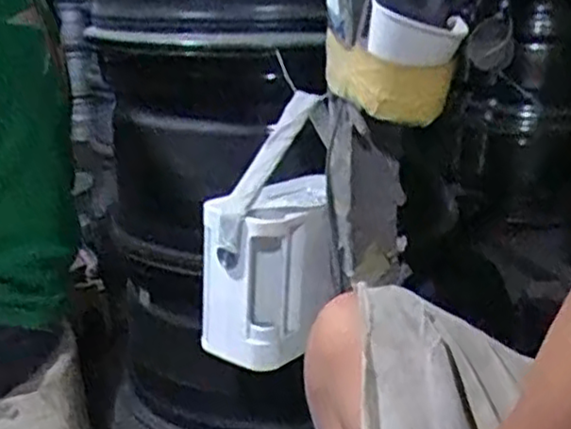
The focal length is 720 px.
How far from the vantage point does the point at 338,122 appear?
26.10 inches

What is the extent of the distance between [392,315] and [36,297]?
1.422 feet

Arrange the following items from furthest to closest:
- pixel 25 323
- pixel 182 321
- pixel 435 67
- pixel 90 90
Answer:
1. pixel 90 90
2. pixel 182 321
3. pixel 25 323
4. pixel 435 67

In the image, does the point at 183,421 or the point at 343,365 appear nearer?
the point at 343,365

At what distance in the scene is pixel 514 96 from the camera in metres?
1.65

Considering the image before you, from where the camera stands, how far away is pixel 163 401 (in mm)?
1018

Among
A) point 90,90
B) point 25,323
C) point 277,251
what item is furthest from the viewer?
point 90,90

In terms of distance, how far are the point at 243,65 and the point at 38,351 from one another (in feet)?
1.29

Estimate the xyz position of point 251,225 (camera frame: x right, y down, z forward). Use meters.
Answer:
(-0.031, 0.010, 0.673)

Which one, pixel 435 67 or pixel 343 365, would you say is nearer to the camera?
pixel 343 365

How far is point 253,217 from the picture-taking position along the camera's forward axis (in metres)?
0.68

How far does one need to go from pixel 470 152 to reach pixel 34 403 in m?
1.11

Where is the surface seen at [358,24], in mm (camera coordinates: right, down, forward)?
(63, -165, 626)

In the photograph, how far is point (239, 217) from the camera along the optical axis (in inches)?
26.59

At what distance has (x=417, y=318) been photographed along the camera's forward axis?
0.51 meters

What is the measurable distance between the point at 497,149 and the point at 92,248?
0.94 m

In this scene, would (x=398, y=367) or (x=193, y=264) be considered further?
(x=193, y=264)

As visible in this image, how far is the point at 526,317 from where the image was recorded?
4.923ft

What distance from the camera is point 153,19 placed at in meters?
0.86

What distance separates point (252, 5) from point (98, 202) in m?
0.77

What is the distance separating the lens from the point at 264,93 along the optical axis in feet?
2.94

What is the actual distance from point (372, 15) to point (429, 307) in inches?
9.84

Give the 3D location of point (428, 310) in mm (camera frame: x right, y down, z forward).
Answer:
(102, 69, 516)
